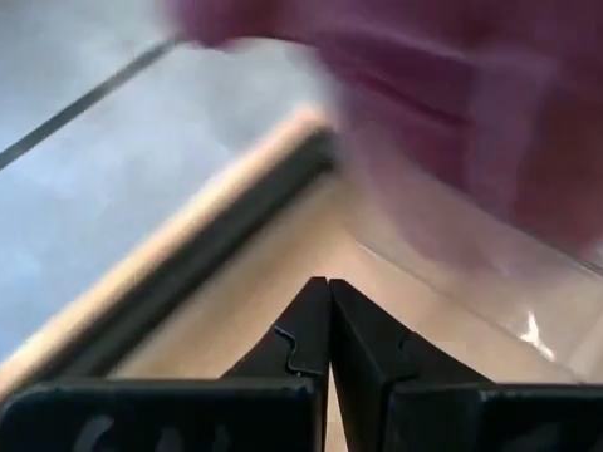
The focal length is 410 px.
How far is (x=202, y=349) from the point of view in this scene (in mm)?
198

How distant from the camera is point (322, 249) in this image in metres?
0.221

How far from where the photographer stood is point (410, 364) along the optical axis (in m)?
0.062

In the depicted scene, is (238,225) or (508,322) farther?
(238,225)

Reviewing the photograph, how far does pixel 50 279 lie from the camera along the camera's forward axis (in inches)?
41.58

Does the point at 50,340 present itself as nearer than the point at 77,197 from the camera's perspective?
Yes

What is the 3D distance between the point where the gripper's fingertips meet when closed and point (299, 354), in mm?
46

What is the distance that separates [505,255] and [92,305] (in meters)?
0.212

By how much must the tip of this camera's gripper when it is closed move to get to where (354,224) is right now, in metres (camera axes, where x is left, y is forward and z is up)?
(-0.020, 0.118, 0.021)

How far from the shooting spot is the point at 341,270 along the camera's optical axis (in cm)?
21.4

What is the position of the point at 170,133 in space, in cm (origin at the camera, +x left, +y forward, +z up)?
(41.1, 127.1, 28.9)

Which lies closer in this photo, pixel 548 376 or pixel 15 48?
pixel 548 376

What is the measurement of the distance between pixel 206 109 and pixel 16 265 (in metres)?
0.708

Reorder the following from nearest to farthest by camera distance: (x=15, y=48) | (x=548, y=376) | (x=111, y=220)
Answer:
(x=548, y=376), (x=111, y=220), (x=15, y=48)

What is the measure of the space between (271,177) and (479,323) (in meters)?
0.134

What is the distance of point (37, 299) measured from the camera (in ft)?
3.379

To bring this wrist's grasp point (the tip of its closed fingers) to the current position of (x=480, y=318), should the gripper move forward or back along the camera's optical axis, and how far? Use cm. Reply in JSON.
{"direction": "forward", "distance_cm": 8.5}

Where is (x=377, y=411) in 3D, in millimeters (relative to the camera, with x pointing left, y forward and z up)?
(-12, 65, -30)

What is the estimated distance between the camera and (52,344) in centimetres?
19.2

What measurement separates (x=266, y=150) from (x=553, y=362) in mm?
184

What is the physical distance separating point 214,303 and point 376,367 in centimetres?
15.8

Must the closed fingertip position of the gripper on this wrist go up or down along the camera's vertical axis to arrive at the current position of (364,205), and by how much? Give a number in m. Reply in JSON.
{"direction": "up", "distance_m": 0.032}

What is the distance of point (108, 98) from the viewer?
139.3 cm

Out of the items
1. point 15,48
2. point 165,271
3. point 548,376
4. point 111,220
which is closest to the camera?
point 548,376

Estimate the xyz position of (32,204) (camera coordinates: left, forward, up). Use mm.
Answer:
(797, 1187, 65)

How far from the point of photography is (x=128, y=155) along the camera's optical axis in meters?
1.244
